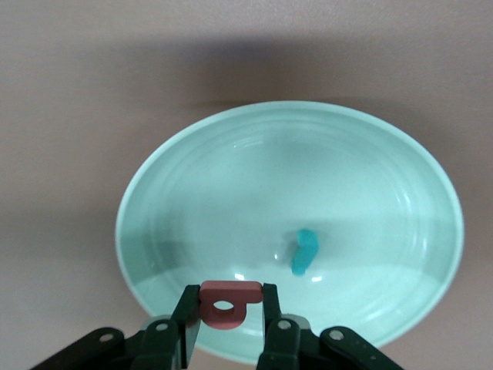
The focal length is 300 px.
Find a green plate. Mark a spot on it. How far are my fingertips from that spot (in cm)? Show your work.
Where the fingertips would meet: at (230, 301), depth ≈ 16.4 cm
Green plate: at (231, 200), depth ≈ 17.9 cm
Forward = object depth - fingertip depth = 17.9 - 16.4 = 1.5 cm
Right of the fingertips ≈ 0.0 cm
Down from the fingertips ≈ -5.5 cm
Distance = √(forward² + right² + down²) = √(1.5² + 0.0² + (-5.5)²) = 5.7 cm
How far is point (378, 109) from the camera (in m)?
0.153
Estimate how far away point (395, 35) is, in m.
0.136
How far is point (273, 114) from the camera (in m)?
0.144
